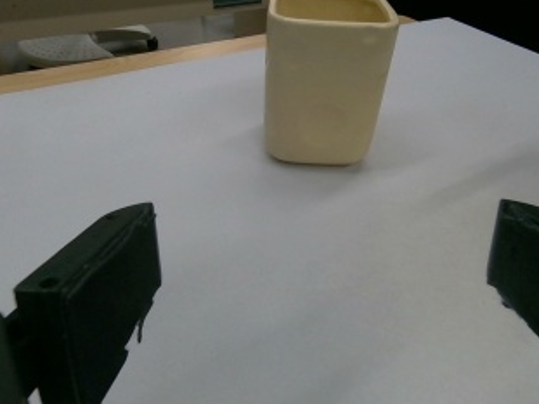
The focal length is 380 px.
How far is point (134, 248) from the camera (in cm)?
8.1
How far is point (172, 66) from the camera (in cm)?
41.9
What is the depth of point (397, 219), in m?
0.259
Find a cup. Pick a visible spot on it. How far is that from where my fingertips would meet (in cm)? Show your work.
Where the fingertips would meet: pixel (314, 221), depth: about 11.4 cm
Cup: pixel (331, 26), depth: about 22.1 cm
Forward = object depth - fingertip depth = 22.1 - 11.4 = 10.7 cm
Right of the fingertips: about 1.9 cm
Down from the fingertips: about -10.7 cm
Total distance = sqrt(forward^2 + right^2 + down^2) = sqrt(10.7^2 + 1.9^2 + (-10.7)^2) = 15.3 cm
